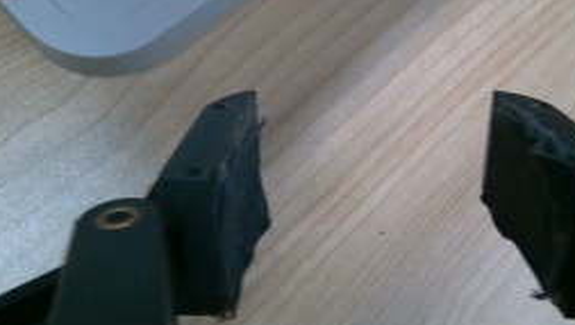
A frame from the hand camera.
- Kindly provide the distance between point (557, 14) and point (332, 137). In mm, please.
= 97
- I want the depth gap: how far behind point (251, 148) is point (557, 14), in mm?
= 71
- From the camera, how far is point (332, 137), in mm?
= 141
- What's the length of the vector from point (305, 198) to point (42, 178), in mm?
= 66
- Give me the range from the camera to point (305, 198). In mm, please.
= 136
